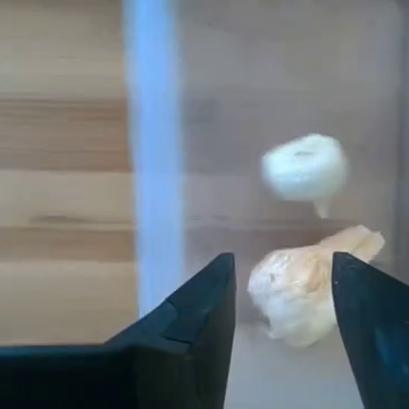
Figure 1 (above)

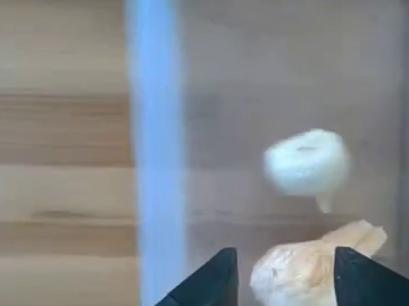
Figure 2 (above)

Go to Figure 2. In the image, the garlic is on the right.
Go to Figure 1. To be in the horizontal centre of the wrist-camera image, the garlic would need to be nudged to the left.
